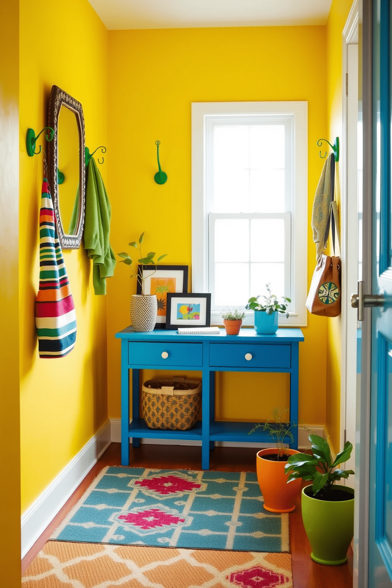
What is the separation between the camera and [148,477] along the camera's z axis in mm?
2969

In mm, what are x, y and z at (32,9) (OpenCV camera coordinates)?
(-670, -1167, 2258)

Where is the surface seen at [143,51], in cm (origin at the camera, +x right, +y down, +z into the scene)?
(-33, -151, 345)

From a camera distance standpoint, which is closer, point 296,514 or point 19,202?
point 19,202

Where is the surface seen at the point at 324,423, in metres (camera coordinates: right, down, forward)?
(0.81, 0.82, 3.48)

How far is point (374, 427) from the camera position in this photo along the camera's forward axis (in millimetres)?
1491

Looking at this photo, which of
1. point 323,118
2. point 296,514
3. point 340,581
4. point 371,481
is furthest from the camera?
point 323,118

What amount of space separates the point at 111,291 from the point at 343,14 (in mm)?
2032

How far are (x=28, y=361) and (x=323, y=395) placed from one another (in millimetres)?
1971

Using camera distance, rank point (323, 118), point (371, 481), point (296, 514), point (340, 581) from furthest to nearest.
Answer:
point (323, 118) > point (296, 514) > point (340, 581) > point (371, 481)

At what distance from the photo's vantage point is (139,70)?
346 cm

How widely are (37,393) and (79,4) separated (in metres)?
2.01

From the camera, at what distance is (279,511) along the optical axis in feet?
8.45

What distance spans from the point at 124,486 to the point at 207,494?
436 mm

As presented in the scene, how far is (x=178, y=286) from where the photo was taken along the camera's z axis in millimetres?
3479

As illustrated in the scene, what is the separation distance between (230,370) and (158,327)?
0.59m

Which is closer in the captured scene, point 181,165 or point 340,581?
point 340,581

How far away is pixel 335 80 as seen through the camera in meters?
2.96

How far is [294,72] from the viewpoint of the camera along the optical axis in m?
3.36

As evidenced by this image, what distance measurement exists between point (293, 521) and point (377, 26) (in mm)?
2026

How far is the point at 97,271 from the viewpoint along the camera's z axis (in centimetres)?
311

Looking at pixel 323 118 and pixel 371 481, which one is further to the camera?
pixel 323 118

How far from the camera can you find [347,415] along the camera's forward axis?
2.67 m
